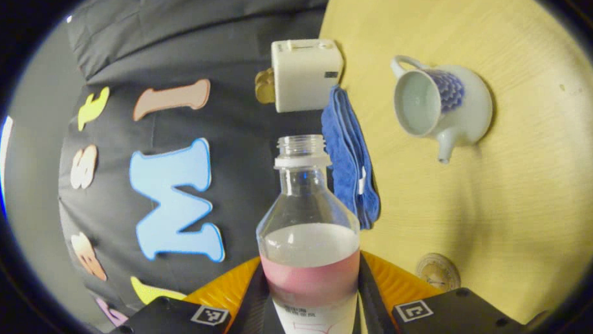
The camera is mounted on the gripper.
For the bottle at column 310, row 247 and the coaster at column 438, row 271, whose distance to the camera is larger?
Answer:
The coaster
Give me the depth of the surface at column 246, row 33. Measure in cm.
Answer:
Roughly 56.6 centimetres
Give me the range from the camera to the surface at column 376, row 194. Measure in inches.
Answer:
Roughly 15.0 inches
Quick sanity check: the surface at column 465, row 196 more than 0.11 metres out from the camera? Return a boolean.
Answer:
True
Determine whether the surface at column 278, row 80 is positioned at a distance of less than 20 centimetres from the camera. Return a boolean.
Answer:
False
